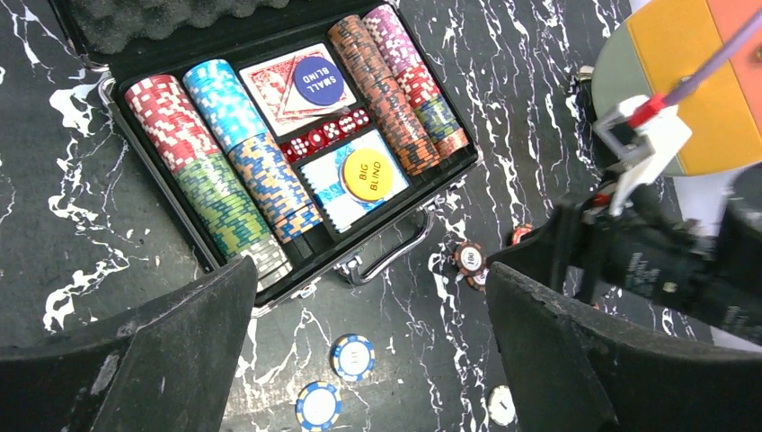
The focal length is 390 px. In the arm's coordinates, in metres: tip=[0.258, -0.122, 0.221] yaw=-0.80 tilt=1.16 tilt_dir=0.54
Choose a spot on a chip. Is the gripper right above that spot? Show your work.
Chip: pixel (353, 355)
Going straight down, the gripper lands at: (268, 287)
Gap right in the picture ≈ 0.087 m
Gap up in the picture ≈ -0.055 m
Picture right, in the arm's axes = (cos(yaw), sin(yaw)) = (cos(-0.80), sin(-0.80)) = (0.697, -0.717)
Picture up, in the arm's axes = (-sin(yaw), cos(yaw)) = (0.717, 0.697)
Move = gap right · picture right + gap up · picture up = 0.087 · (0.697, -0.717) + (-0.055) · (0.717, 0.697) = (0.021, -0.101) m
Goal = tip + move = (0.258, -0.122) + (0.021, -0.101) = (0.279, -0.223) m
Distance to move = √(0.021² + (-0.101)²) = 0.103 m
Lined up (within 0.02 m)? 0.103 ≥ 0.02, so no
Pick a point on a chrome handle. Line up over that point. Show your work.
Chrome handle: pixel (348, 269)
Going straight down, the gripper lands at: (268, 287)
Gap right in the picture ≈ 0.068 m
Gap up in the picture ≈ 0.019 m
Picture right, in the arm's axes = (cos(yaw), sin(yaw)) = (cos(-0.80), sin(-0.80)) = (0.697, -0.717)
Picture up, in the arm's axes = (-sin(yaw), cos(yaw)) = (0.717, 0.697)
Move = gap right · picture right + gap up · picture up = 0.068 · (0.697, -0.717) + 0.019 · (0.717, 0.697) = (0.061, -0.036) m
Goal = tip + move = (0.258, -0.122) + (0.061, -0.036) = (0.319, -0.158) m
Distance to move = √(0.061² + (-0.036)²) = 0.071 m
Lined up already (within 0.02 m)? 0.071 ≥ 0.02, so no
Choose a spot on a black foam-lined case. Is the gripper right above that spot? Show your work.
Black foam-lined case: pixel (138, 40)
Going straight down, the gripper lands at: (268, 287)
Gap right in the picture ≈ -0.107 m
Gap up in the picture ≈ 0.175 m
Picture right, in the arm's axes = (cos(yaw), sin(yaw)) = (cos(-0.80), sin(-0.80)) = (0.697, -0.717)
Picture up, in the arm's axes = (-sin(yaw), cos(yaw)) = (0.717, 0.697)
Move = gap right · picture right + gap up · picture up = -0.107 · (0.697, -0.717) + 0.175 · (0.717, 0.697) = (0.051, 0.199) m
Goal = tip + move = (0.258, -0.122) + (0.051, 0.199) = (0.309, 0.077) m
Distance to move = √(0.051² + 0.199²) = 0.205 m
Lined up (within 0.02 m)? 0.205 ≥ 0.02, so no
